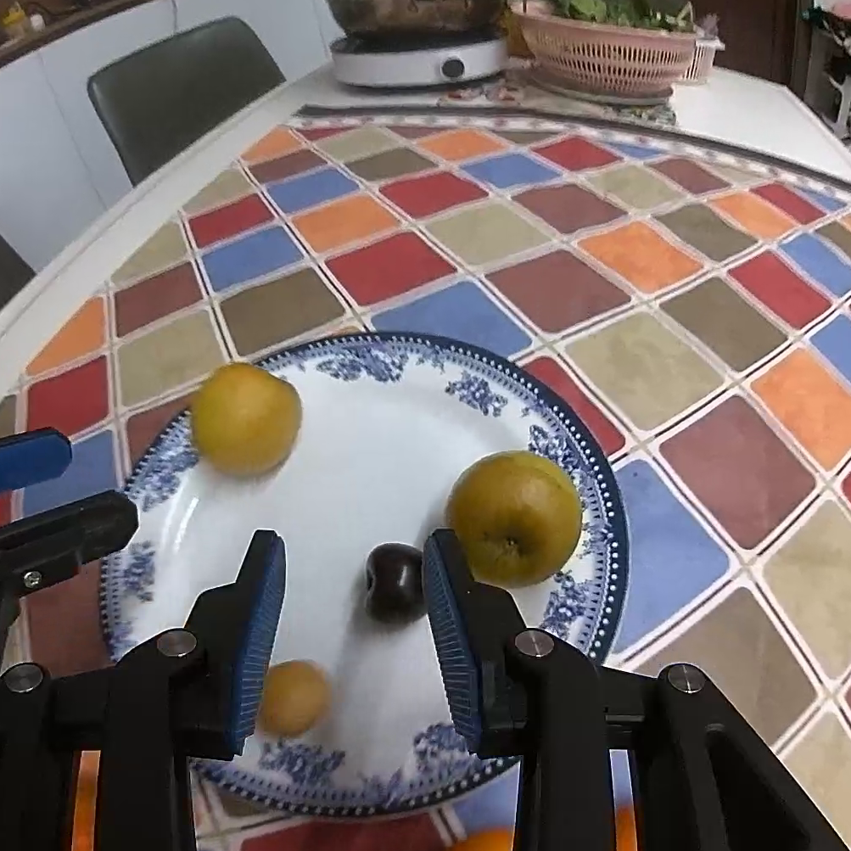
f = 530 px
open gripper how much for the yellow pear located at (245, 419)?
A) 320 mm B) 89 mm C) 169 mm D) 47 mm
D
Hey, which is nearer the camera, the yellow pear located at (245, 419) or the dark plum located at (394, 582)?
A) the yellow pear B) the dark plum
B
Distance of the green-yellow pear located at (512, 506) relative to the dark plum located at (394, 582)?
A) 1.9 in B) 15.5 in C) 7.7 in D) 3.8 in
A
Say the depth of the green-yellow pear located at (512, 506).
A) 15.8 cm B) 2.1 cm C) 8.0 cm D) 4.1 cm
A
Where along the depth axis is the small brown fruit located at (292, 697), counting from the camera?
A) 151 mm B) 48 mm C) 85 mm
A
